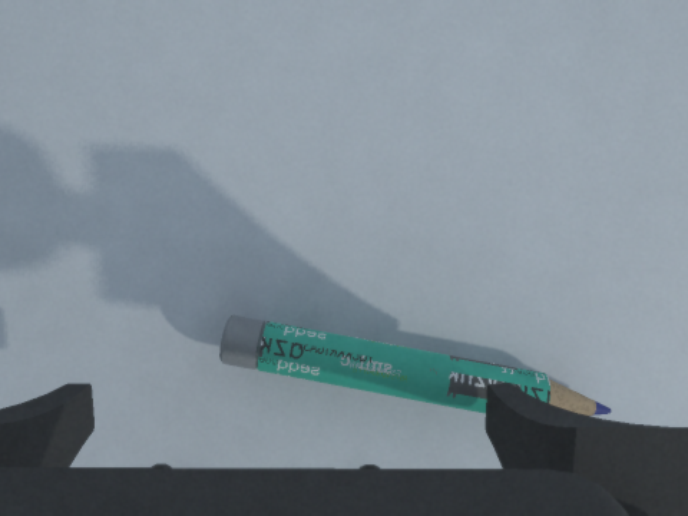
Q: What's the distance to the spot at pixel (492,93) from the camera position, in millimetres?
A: The spot at pixel (492,93) appears at a camera distance of 166 millimetres.
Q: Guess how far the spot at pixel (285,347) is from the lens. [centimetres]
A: The spot at pixel (285,347) appears at a camera distance of 16.5 centimetres.
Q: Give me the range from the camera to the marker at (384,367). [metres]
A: Looking through the camera, the marker at (384,367) is about 0.165 metres away.
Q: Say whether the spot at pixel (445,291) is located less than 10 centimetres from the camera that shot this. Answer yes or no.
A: no
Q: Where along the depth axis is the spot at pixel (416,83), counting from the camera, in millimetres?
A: The distance from the camera to the spot at pixel (416,83) is 165 millimetres.
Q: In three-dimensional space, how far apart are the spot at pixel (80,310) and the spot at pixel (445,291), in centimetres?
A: The actual distance between the spot at pixel (80,310) and the spot at pixel (445,291) is close to 10.8 centimetres.
